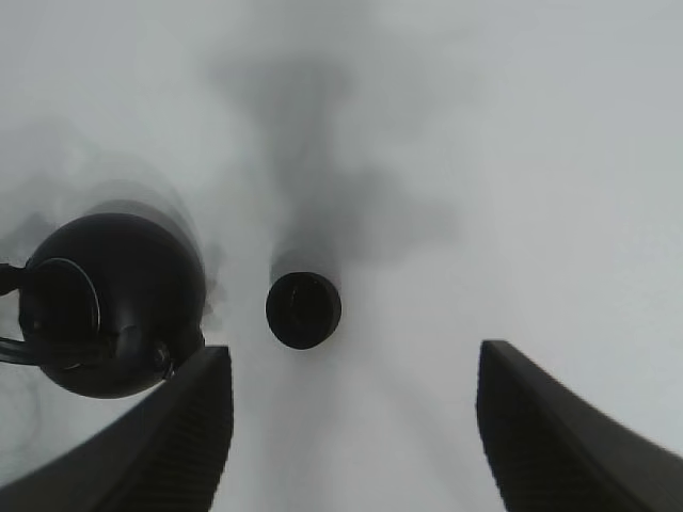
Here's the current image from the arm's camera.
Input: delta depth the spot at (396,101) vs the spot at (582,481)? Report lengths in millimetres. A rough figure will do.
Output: 289 mm
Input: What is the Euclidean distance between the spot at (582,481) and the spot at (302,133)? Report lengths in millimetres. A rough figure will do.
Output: 337 mm
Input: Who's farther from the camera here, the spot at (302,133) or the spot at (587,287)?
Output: The spot at (302,133)
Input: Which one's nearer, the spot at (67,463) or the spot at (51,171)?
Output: The spot at (67,463)
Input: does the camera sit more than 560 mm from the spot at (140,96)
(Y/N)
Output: N
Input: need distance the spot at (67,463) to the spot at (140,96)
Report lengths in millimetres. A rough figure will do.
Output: 402 mm
